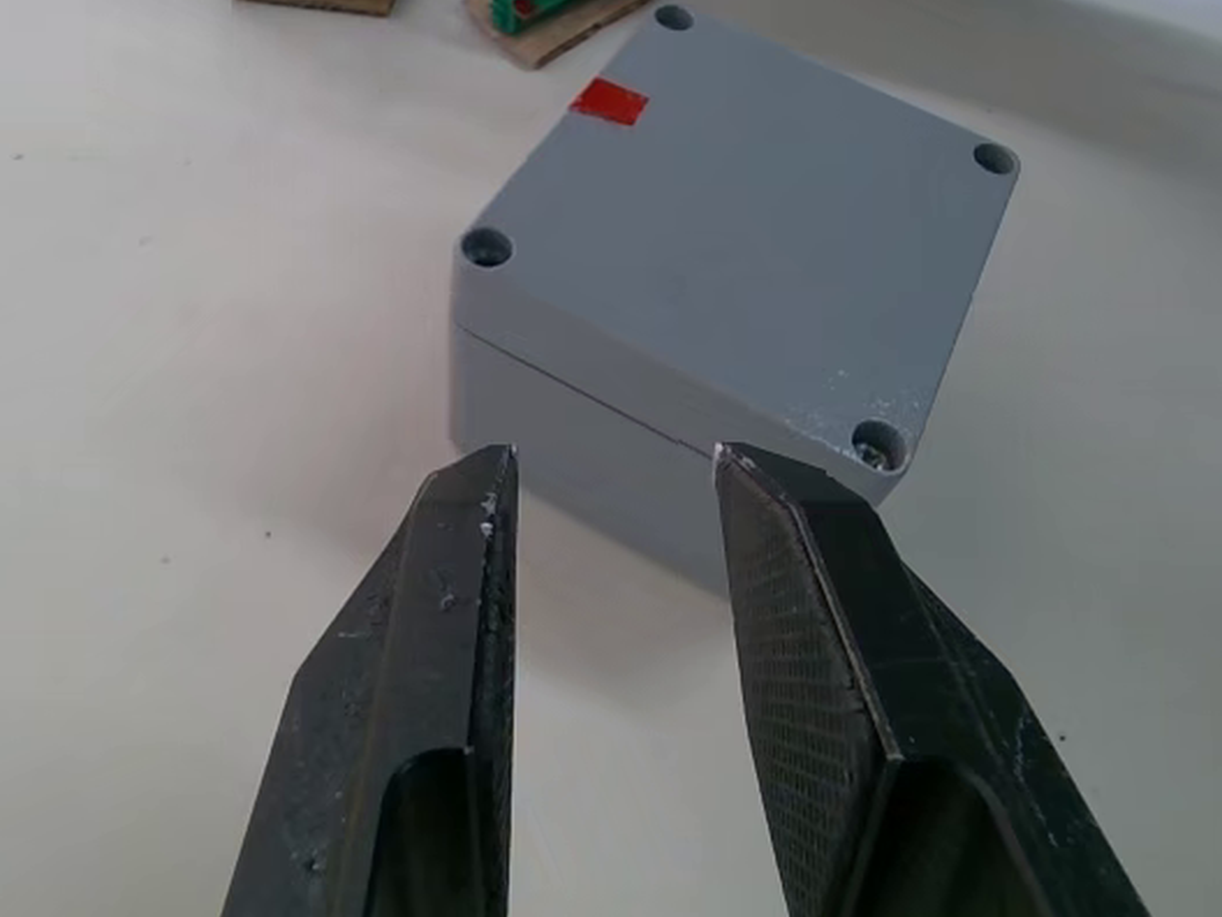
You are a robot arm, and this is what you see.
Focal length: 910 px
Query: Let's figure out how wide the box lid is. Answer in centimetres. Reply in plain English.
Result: 7.0 centimetres or so.
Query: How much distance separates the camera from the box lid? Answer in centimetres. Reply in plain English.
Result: About 14.0 centimetres from the camera.
